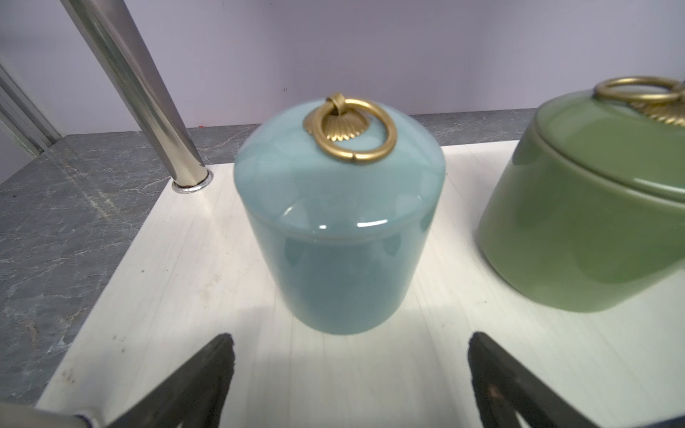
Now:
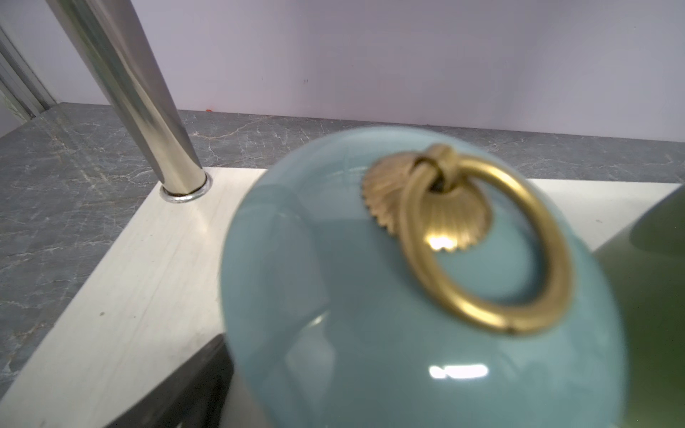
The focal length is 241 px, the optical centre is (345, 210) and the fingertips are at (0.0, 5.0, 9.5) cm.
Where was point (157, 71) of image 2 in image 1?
[162, 84]
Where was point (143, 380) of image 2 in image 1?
[180, 306]
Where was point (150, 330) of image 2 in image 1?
[180, 276]
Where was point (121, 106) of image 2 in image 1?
[140, 117]
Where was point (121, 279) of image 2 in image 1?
[152, 249]
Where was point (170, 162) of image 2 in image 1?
[179, 159]
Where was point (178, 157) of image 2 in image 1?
[185, 155]
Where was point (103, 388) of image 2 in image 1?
[153, 313]
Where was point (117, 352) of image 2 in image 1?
[159, 292]
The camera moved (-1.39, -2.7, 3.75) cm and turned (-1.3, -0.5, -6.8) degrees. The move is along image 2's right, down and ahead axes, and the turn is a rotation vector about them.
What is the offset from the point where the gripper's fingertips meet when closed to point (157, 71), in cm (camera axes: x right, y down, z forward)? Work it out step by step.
In image 1: (162, 84)
Lens distortion: small
With the camera's turn undone = (162, 84) rotated by (1.3, 0.5, 6.8) degrees = (179, 57)
Parallax in x = 179 - 157 = 22 px
Pixels from centre = 179 - 345 = -166 px
Depth = (focal length * move right - pixels from centre * move ahead) / parallax = (241 * (-1.39) - (-166) * 3.75) / 22 = (-334.99 - (-622.5)) / 22 = 287.51 / 22 = 13.1 cm
Right of the camera ~ -10.3 cm
Down from the camera ~ -7.2 cm
From the fingertips = (right, down, depth) - fingertips = (-10.3, -7.2, 13.1) - (0.0, 5.0, 9.5) = (-10.3, -12.2, 3.6) cm
Between the fingers? no
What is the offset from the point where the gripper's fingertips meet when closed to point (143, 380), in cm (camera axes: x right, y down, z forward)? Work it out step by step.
In image 1: (180, 306)
Lens distortion: small
With the camera's turn undone = (180, 306) rotated by (1.3, 0.5, 6.8) degrees = (175, 279)
Parallax in y = 279 - 380 = -101 px
Pixels from centre = 279 - 210 = 69 px
Depth = (focal length * move down - pixels from centre * move ahead) / parallax = (241 * (-2.7) - 69 * 3.75) / (-101) = (-650.7 - 258.75) / (-101) = -909.45 / (-101) = 9.0 cm
Right of the camera ~ -7.6 cm
Down from the camera ~ 6.0 cm
From the fingertips = (right, down, depth) - fingertips = (-7.6, 6.0, 9.0) - (0.0, 5.0, 9.5) = (-7.6, 1.0, -0.5) cm
Between the fingers? no
